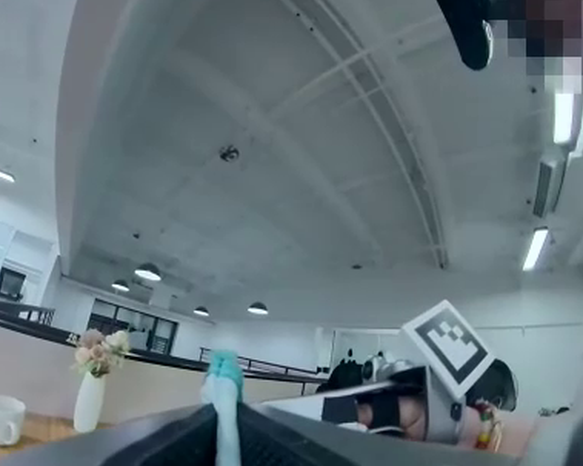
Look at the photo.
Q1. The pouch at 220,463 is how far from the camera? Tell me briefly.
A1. Maybe 0.06m.

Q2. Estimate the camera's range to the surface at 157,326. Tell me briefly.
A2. About 4.75m.

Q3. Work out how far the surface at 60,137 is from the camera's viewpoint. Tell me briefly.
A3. About 1.06m from the camera.

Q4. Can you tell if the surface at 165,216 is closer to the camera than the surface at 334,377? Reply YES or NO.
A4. NO

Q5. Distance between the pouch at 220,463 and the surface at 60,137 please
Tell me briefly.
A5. About 1.93m.

